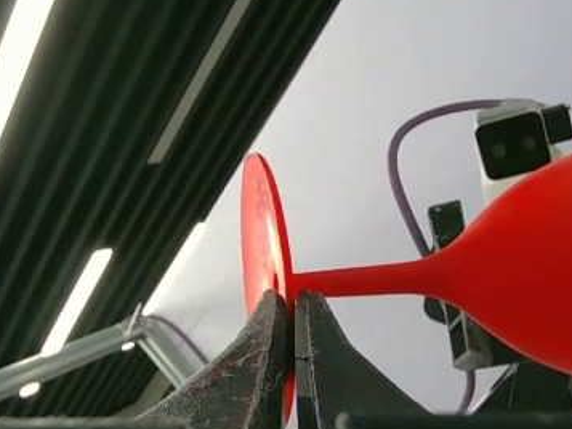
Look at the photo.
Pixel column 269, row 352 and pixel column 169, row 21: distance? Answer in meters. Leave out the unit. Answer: 2.40
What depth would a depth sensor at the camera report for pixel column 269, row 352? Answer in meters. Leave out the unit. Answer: 0.10
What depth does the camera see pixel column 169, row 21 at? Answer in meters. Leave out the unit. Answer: 2.35
